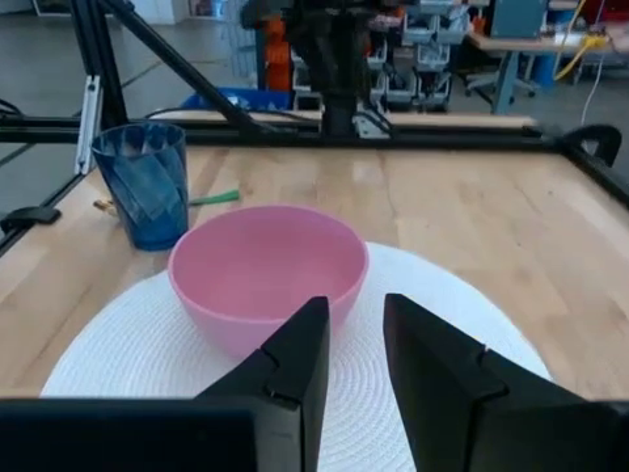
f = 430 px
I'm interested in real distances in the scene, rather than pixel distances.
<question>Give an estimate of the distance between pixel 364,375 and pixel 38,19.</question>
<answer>~6771 mm</answer>
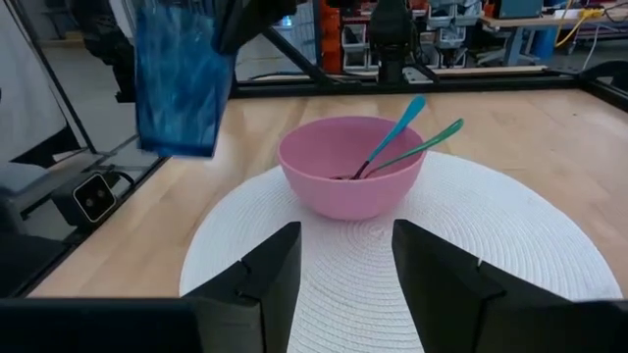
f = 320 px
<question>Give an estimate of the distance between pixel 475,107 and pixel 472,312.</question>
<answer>~602 mm</answer>
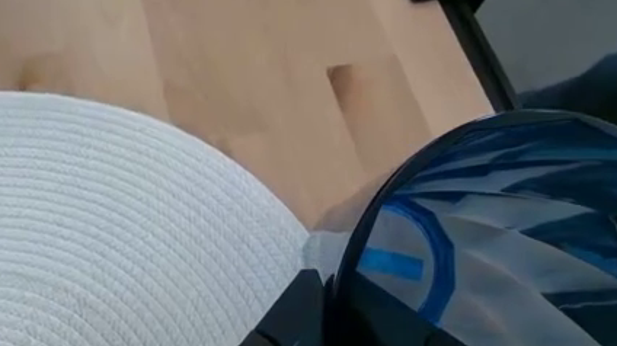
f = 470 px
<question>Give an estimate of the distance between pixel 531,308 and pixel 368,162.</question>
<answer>~141 mm</answer>
